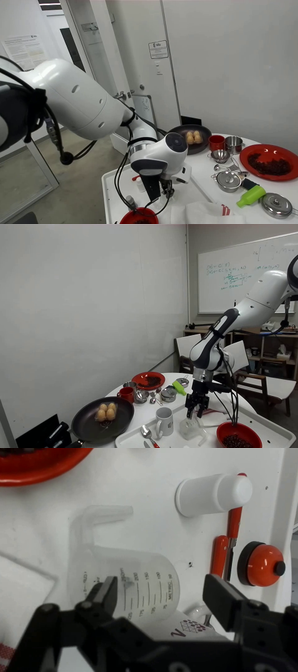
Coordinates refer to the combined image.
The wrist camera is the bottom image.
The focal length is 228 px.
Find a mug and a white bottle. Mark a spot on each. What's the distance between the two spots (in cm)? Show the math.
Mug: at (181, 628), depth ≈ 25.0 cm
White bottle: at (205, 496), depth ≈ 23.8 cm
Offset in the image plane ≈ 14.3 cm
Depth offset = 25.0 - 23.8 = 1.2 cm
Total distance = sqrt(offset in the image plane^2 + depth offset^2) = sqrt(14.3^2 + 1.2^2) = 14.4 cm
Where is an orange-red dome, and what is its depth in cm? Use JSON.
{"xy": [265, 565], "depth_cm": 32.6}
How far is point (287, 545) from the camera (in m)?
0.37
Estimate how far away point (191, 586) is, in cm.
31.2
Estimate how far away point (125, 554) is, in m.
0.24
